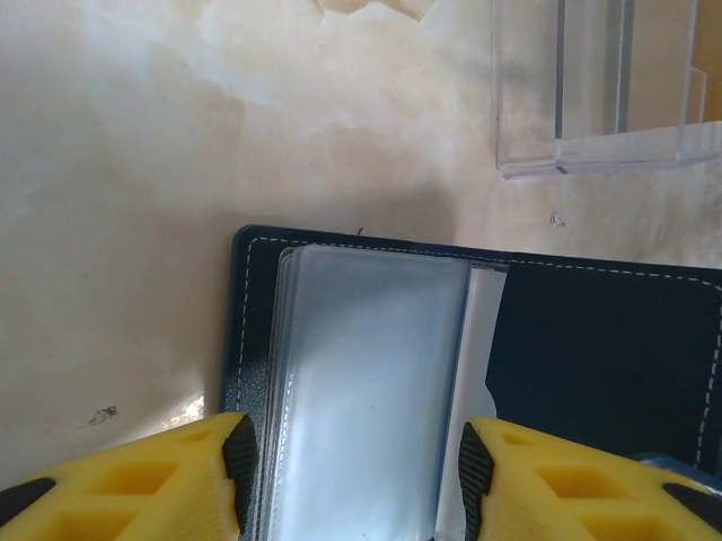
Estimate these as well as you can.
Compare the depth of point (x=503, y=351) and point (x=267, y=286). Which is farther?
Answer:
point (x=503, y=351)
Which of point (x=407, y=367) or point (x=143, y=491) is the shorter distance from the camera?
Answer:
point (x=143, y=491)
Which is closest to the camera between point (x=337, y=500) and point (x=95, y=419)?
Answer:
point (x=95, y=419)
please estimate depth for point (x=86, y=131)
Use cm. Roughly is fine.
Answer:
roughly 9 centimetres
